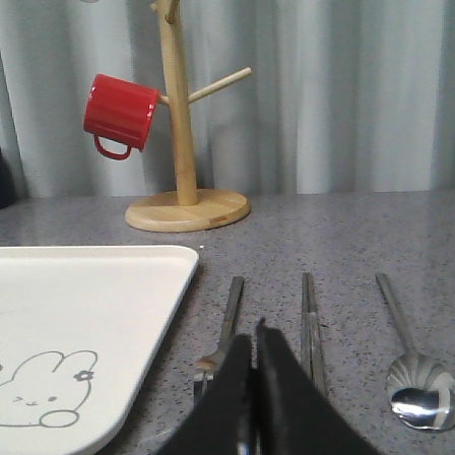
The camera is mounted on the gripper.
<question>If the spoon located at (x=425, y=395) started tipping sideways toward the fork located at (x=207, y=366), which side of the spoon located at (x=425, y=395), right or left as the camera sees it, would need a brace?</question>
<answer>Left.</answer>
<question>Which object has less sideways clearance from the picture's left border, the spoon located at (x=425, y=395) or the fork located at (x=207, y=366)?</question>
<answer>The fork.</answer>
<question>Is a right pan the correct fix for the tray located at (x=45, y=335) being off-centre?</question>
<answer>No.</answer>
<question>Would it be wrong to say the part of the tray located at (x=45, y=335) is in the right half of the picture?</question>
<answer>Yes.</answer>
